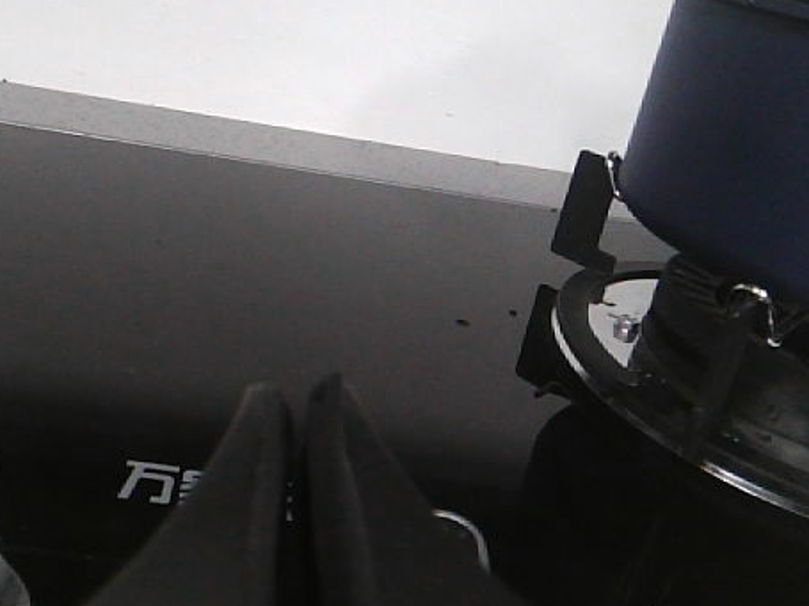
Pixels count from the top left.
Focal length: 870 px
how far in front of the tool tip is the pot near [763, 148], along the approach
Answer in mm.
145
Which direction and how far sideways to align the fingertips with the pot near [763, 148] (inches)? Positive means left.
-5.4
